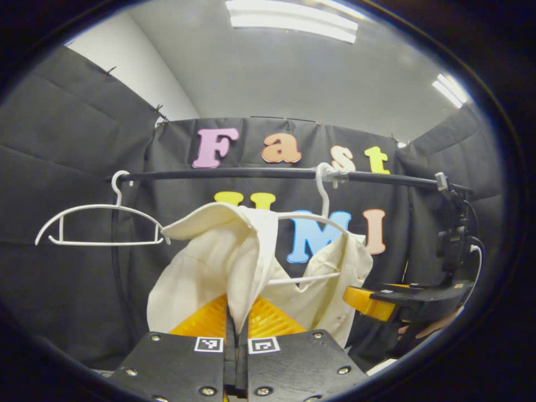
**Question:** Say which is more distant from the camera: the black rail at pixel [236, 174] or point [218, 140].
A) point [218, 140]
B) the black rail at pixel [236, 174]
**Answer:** A)

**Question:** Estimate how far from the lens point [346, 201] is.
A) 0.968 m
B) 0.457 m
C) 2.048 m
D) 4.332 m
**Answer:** A)

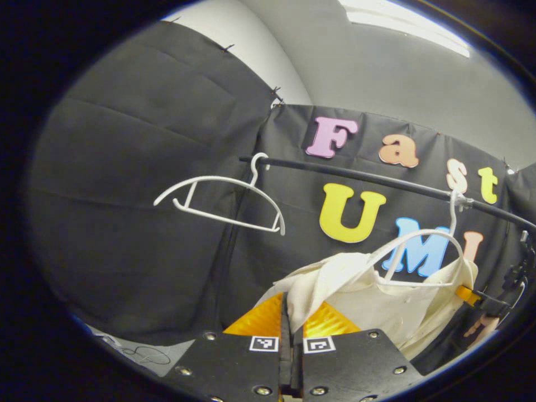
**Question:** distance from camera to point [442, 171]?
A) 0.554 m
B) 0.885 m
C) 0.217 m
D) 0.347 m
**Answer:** A)

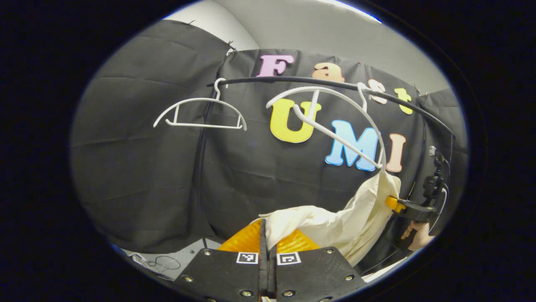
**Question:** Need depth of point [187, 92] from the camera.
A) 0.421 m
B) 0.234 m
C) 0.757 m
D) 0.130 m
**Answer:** C)

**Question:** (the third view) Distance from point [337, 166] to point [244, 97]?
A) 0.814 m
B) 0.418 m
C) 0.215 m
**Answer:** A)

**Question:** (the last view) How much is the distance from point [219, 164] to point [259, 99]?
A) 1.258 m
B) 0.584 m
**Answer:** B)

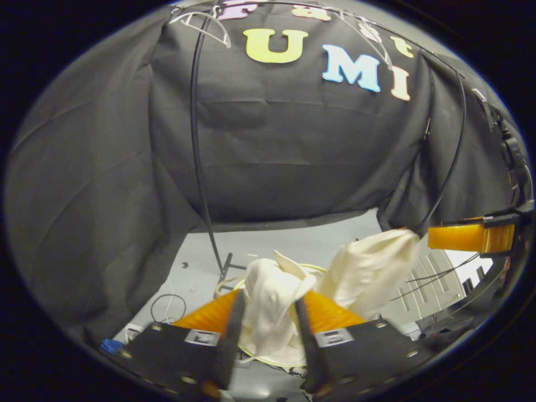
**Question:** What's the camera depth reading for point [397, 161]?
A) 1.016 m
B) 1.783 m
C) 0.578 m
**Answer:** A)

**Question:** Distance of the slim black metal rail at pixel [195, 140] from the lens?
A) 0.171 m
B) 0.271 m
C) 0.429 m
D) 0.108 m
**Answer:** C)

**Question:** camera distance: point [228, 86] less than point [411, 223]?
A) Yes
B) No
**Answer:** A)

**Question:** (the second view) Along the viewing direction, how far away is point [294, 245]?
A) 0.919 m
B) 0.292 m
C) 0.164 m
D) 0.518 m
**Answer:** A)

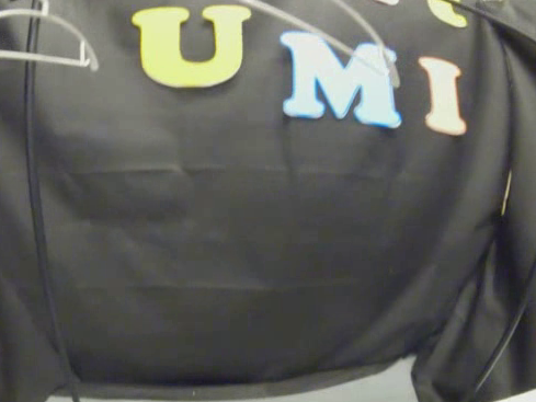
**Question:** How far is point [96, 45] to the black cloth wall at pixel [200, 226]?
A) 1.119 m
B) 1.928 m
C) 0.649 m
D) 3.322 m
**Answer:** C)

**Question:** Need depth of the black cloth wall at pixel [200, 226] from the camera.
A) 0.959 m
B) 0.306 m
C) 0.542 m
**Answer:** A)

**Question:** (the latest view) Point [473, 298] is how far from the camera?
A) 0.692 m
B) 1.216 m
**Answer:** B)

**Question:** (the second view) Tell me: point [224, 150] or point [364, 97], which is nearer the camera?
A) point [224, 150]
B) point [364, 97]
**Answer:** A)

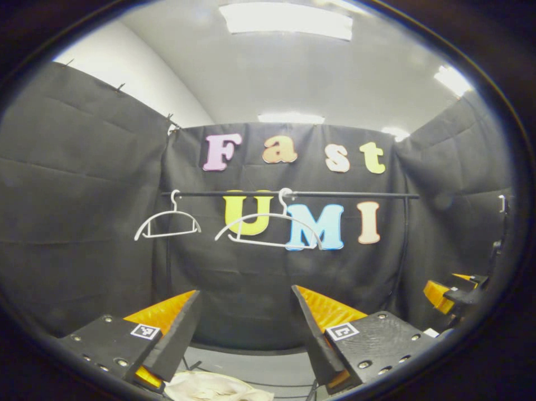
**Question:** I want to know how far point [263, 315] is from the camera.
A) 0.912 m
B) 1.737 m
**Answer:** A)

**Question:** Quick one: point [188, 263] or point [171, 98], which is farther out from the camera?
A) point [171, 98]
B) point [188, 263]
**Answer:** A)

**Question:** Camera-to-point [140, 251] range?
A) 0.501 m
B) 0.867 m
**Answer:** B)

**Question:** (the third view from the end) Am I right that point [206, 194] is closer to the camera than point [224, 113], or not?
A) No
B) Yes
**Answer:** A)

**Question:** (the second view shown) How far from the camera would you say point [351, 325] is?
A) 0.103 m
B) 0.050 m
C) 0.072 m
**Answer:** C)

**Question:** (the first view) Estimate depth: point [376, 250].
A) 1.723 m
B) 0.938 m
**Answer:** B)

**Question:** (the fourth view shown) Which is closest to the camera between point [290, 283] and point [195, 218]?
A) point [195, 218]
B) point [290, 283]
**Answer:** B)

